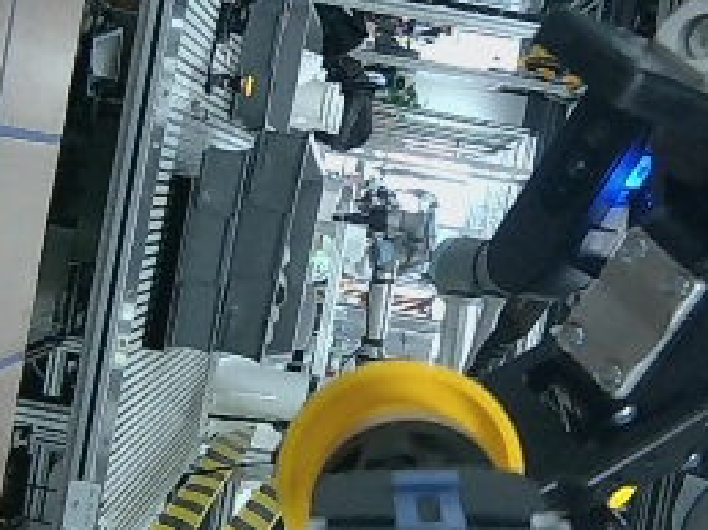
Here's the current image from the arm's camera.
**Where along the depth axis is point (39, 189), counting from the camera, in m?**
1.34

**Please compute the straight-line distance between point (39, 189) and point (127, 140). In m, please.**
0.62

**how far past point (569, 424) is point (127, 140), depth-wise
In m, please.**
1.68

